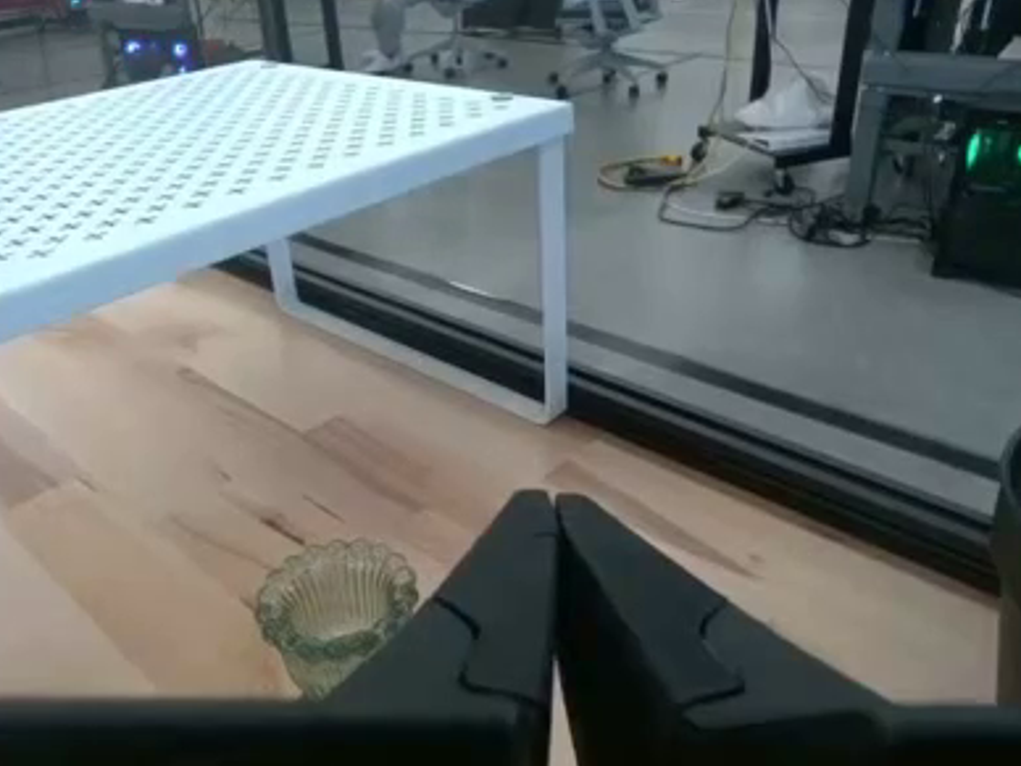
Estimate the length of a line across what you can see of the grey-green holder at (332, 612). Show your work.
Real span ≈ 3.8 cm
Edge pixels: (278, 651), (393, 550)
Apparent span = sqrt((393 - 278)^2 + (651 - 550)^2) = 153 px
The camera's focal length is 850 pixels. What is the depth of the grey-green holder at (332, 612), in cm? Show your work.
Depth = focal length * real span / apparent span = 850 * 3.8 / 153 = 21.1 cm
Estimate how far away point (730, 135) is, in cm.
342.4
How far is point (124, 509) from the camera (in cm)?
38.4
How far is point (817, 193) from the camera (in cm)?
319.9
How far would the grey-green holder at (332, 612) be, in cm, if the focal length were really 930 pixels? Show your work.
Depth = focal length * real span / apparent span = 930 * 3.8 / 153 = 23.1 cm
